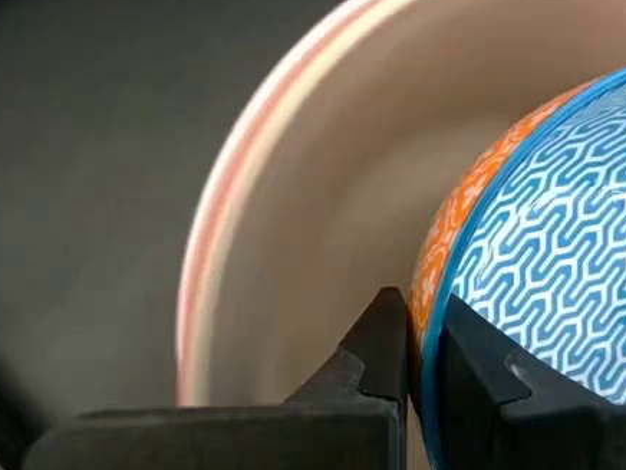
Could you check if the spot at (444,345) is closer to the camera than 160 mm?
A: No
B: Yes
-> B
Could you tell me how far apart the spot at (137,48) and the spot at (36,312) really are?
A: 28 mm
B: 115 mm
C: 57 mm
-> B
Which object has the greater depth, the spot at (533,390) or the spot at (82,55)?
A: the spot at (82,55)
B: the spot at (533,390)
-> A
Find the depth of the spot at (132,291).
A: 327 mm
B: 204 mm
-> B
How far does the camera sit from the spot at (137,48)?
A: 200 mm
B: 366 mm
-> A
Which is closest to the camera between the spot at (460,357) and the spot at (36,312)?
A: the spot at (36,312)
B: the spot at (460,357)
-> B
